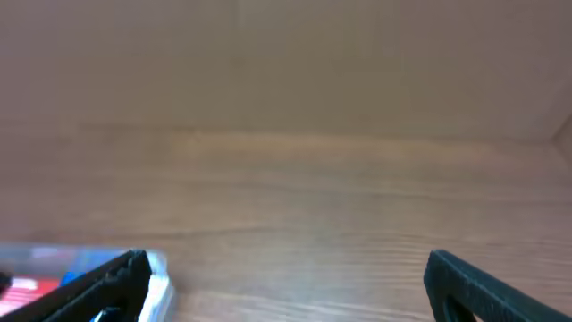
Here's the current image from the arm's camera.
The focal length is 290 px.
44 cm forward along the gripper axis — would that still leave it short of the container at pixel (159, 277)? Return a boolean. false
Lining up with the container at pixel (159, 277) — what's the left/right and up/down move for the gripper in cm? left: 17.7 and down: 25.1
